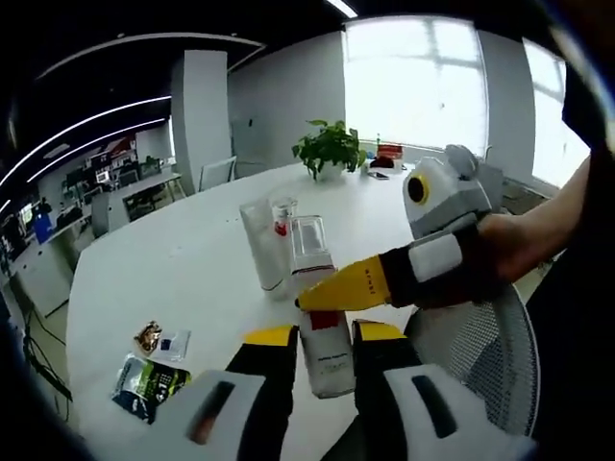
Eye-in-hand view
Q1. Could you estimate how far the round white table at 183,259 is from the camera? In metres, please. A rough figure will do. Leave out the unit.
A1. 0.47

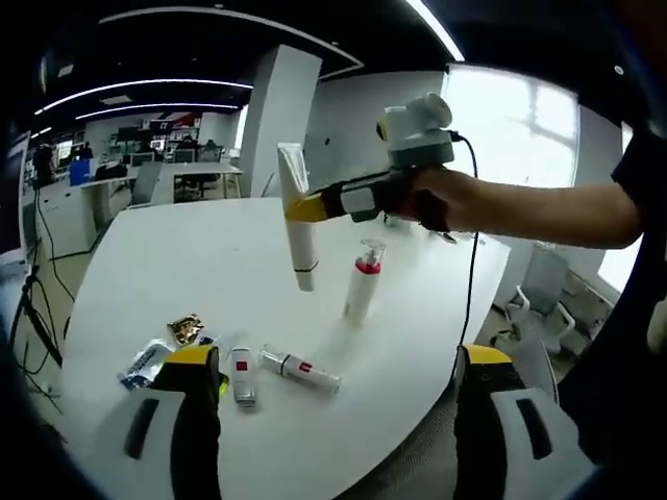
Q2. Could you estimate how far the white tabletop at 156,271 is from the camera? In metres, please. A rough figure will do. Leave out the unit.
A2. 0.40

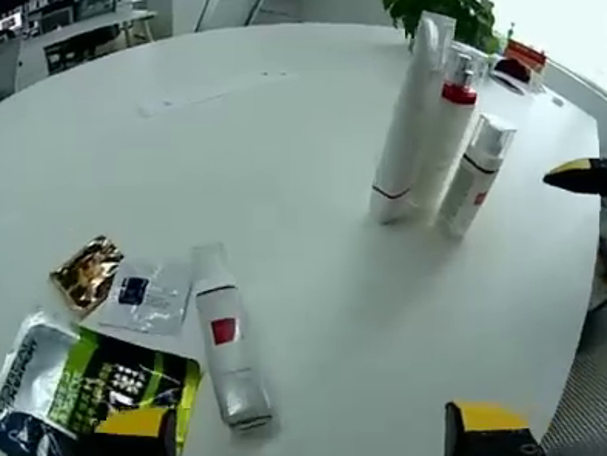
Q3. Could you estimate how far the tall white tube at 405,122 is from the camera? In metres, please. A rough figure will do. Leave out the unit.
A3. 0.22

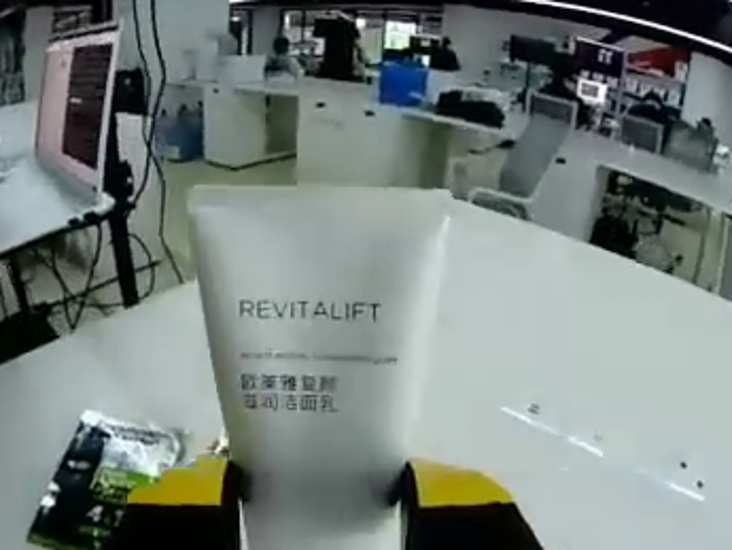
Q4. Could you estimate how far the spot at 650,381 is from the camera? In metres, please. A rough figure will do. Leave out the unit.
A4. 0.51

